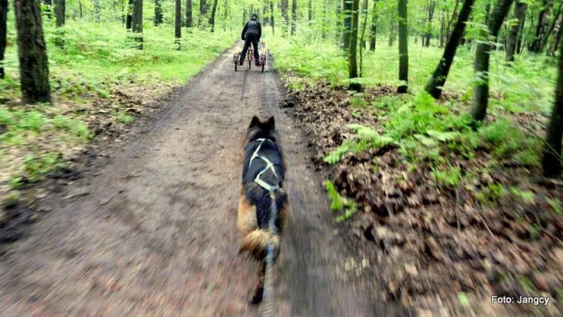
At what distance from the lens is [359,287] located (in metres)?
3.01

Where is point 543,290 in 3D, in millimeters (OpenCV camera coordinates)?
(1994, 1002, 2547)

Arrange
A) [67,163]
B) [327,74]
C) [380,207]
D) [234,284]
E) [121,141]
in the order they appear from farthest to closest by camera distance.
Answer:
[327,74], [121,141], [67,163], [380,207], [234,284]

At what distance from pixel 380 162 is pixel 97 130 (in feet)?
17.7

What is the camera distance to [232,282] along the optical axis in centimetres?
306

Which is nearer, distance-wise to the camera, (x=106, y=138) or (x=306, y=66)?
(x=106, y=138)

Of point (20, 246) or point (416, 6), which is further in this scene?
point (416, 6)

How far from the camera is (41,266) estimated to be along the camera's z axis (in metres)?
3.07

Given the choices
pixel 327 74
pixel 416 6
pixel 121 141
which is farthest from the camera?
pixel 416 6

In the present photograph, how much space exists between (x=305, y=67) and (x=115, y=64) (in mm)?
8121

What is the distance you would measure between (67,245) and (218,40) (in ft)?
87.8

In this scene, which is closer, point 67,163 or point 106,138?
point 67,163

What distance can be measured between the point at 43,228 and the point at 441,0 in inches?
418

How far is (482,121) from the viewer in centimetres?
595

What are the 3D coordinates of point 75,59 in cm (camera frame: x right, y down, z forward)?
(-821, -395, 1335)

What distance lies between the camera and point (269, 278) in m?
2.43

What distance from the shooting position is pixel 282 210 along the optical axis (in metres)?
3.09

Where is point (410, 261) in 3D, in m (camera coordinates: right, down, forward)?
(1.25, 0.99, 3.23)

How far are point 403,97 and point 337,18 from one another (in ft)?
10.8

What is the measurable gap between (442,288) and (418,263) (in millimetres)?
357

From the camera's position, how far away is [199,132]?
723cm

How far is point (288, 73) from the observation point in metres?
14.9

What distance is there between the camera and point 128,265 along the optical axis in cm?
318
